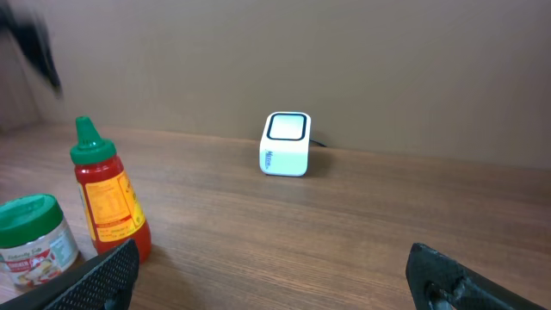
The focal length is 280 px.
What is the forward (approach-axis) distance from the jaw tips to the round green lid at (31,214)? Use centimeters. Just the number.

16.9

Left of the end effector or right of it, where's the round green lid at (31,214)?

left

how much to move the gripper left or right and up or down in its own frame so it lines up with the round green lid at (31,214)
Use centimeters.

left: 26.0, then down: 11.1

